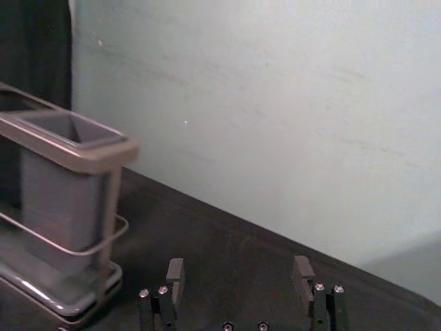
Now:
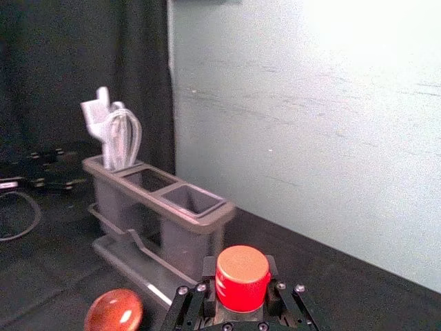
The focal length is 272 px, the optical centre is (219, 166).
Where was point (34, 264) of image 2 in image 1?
out of view
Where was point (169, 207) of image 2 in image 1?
[34, 133]
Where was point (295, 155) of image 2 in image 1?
[211, 129]
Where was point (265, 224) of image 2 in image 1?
[176, 195]
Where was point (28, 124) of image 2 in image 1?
out of view
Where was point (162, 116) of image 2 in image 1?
[56, 66]
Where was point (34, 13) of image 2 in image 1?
out of view
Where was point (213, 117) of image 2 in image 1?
[123, 78]
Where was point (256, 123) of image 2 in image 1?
[172, 89]
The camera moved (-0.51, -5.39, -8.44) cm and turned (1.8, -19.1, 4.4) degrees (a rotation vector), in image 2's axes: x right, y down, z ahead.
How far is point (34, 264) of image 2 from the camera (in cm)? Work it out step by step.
Same point in image 1: out of view, so can't triangulate
Estimated depth ≈ 41.2 cm
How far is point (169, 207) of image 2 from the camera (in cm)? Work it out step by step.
Same point in image 1: (34, 133)
Lens distortion: small
Without the rotation = (34, 133) rotated by (-1.8, 19.1, -4.4) degrees = (144, 155)
Parallax in y = 155 - 207 = -52 px
Pixels from centre = 155 - 166 = -11 px
Depth = (focal length * move down - pixels from centre * move ahead) / parallax = (272 * (-5.39) - (-11) * (-8.44)) / (-52) = (-1466.08 - 92.84) / (-52) = -1558.92 / (-52) = 30.0 cm
